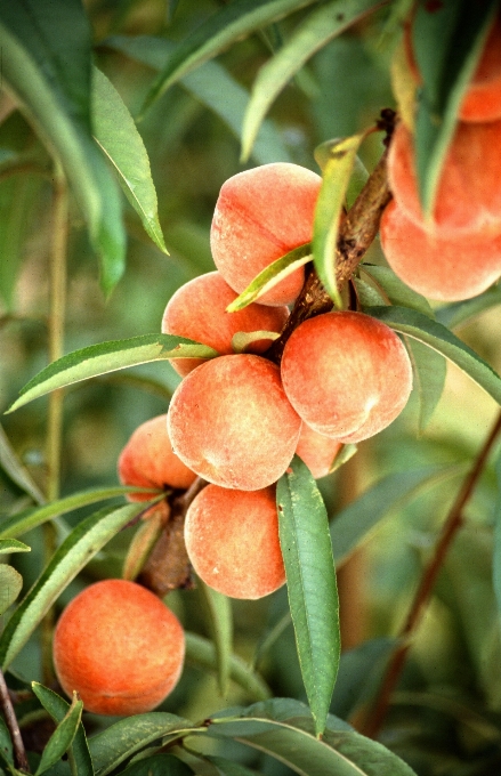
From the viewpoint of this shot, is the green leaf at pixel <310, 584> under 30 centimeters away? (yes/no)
no

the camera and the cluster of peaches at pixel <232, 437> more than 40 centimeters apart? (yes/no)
yes

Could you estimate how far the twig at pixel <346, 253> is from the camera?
~56.8 centimeters

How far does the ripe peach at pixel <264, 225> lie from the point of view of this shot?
~59.2 centimeters

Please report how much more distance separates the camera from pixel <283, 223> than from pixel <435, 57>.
~11.8 centimeters

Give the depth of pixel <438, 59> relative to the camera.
~47.2 centimeters

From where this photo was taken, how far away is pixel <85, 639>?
~66.4 centimeters

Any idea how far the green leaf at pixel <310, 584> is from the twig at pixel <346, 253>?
~16.6 centimeters

